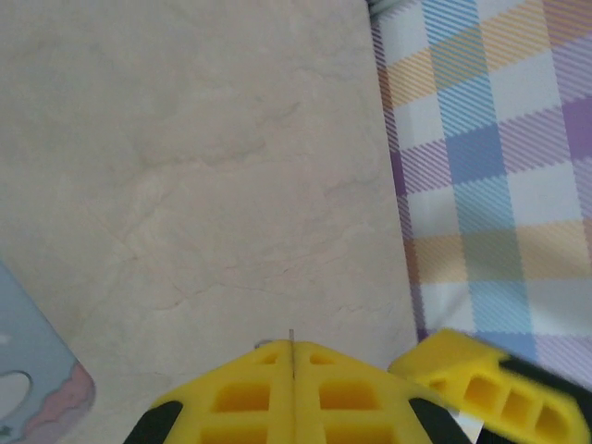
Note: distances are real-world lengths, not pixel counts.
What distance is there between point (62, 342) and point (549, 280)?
2.132 feet

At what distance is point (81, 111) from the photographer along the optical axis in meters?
0.279

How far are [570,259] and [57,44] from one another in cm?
69.0

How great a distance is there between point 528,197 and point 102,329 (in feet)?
2.039

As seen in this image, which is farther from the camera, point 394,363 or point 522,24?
point 522,24

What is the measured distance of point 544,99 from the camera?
0.560 metres

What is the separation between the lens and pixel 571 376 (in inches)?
21.85

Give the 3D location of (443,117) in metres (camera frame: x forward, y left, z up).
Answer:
(0.664, -0.281, 0.195)

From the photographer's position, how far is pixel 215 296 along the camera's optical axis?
0.346 metres

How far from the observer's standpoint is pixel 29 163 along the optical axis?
0.819 feet

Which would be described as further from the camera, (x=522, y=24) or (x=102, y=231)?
(x=522, y=24)

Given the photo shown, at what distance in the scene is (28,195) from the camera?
0.246 m

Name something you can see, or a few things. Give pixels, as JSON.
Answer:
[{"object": "key", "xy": [291, 336]}]

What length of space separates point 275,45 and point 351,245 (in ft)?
0.942

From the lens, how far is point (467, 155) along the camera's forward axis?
64.0 cm

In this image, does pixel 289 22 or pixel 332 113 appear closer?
pixel 289 22

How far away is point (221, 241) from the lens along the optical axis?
36.0 centimetres

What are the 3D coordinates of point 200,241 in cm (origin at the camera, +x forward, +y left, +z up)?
(34.2, 8.5, -1.8)
